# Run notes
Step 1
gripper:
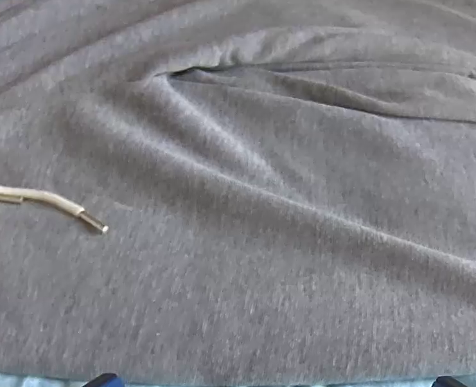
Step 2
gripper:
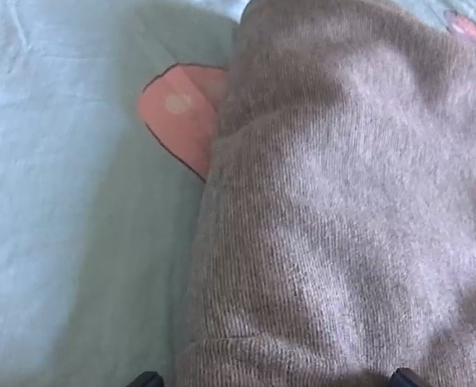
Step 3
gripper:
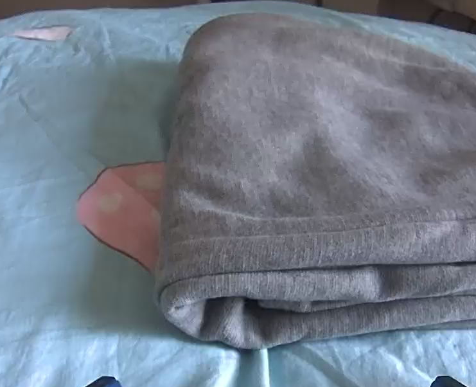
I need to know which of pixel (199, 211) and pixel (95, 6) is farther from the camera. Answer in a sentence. Comparing pixel (95, 6) and pixel (199, 211), the more distant object is pixel (95, 6).
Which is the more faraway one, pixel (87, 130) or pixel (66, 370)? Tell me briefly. For pixel (87, 130) versus pixel (66, 370), the deeper object is pixel (87, 130).
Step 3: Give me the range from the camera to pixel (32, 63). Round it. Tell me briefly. The camera is separated from pixel (32, 63) by 44cm.
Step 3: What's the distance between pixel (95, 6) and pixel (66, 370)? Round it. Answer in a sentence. A straight line from pixel (95, 6) to pixel (66, 370) would be 184cm long.
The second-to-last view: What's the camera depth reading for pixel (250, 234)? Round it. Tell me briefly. Looking through the camera, pixel (250, 234) is about 16cm away.
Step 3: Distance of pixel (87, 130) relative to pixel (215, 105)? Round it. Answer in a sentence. The direct distance between pixel (215, 105) and pixel (87, 130) works out to 12cm.
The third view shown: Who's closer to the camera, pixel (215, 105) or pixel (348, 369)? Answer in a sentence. Comparing how far pixel (215, 105) and pixel (348, 369) are from the camera, the nearer is pixel (348, 369).
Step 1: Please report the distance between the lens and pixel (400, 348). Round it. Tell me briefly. Pixel (400, 348) is at a depth of 26cm.
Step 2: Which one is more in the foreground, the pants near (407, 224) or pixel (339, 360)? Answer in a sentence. Of the two, the pants near (407, 224) and pixel (339, 360), the one nearest the camera is pixel (339, 360).
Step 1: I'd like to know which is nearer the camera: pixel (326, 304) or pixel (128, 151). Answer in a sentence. Of pixel (326, 304) and pixel (128, 151), the shallower in depth is pixel (326, 304).
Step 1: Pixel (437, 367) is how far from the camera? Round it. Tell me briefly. In camera coordinates, pixel (437, 367) has a depth of 25cm.
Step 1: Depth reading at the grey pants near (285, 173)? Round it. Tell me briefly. The depth of the grey pants near (285, 173) is 33cm.
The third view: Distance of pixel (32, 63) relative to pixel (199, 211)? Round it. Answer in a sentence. In the real scene, pixel (199, 211) and pixel (32, 63) are separated by 32cm, point to point.
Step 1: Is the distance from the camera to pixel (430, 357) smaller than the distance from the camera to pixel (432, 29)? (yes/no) yes
